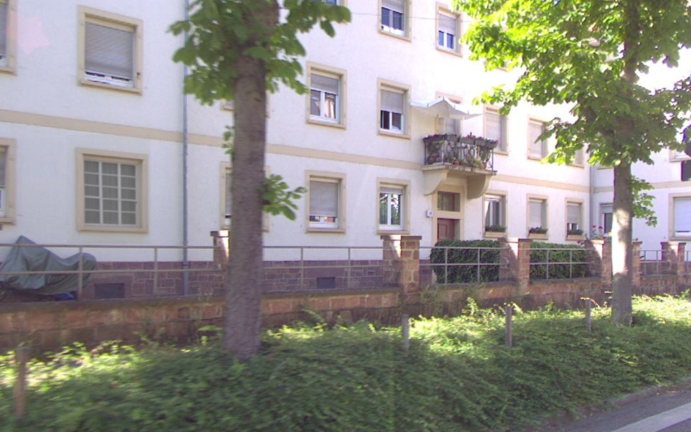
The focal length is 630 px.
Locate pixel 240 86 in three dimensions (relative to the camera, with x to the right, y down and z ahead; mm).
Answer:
(-776, -911, 4641)

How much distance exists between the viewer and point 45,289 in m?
12.5

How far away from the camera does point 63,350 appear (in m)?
7.68

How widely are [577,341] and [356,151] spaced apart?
12632mm

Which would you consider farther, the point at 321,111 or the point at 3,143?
the point at 321,111

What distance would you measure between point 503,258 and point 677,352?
631cm

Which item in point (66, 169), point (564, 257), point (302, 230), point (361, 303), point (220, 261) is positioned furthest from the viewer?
point (302, 230)

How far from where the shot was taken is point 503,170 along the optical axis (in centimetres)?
2371

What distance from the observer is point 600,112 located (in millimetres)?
9098

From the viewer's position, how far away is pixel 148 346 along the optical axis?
330 inches

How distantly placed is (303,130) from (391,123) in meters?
5.82

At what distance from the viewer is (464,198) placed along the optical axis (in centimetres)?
2224

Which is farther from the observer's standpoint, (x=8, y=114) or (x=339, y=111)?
(x=339, y=111)

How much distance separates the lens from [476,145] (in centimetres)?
2264

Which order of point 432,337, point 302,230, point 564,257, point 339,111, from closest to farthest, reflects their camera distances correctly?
point 432,337
point 564,257
point 302,230
point 339,111

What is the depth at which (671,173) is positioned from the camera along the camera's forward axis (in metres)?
25.8

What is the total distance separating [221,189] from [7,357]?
912 cm

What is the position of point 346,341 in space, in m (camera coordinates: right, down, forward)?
(0.00, 1.84, 9.56)

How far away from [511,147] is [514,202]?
198cm

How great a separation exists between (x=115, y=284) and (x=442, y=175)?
10795mm

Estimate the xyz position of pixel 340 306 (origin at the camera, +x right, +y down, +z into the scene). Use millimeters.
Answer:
(-93, 1473, 10662)

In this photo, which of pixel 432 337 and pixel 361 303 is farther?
pixel 361 303

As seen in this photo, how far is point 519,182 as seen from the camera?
24.4 meters
